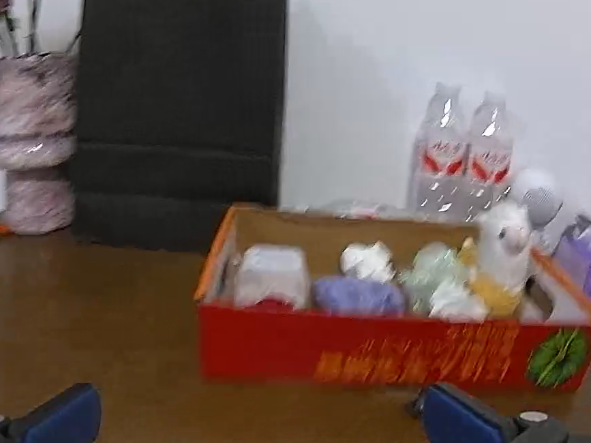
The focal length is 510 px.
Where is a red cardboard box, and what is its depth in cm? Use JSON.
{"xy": [544, 347], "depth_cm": 34.6}
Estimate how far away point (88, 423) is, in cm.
12.6
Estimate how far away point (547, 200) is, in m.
0.583
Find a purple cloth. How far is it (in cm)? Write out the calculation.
Position in the image: (343, 295)
Edge pixels: (313, 294), (403, 296)
Span in the image = sqrt((403 - 313)^2 + (296 - 294)^2) = 90 px
Actual span: about 8.3 cm
Distance = focal length * actual span / span in the image = 510 * 8.3 / 90 = 47.0 cm
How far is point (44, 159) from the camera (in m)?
0.583
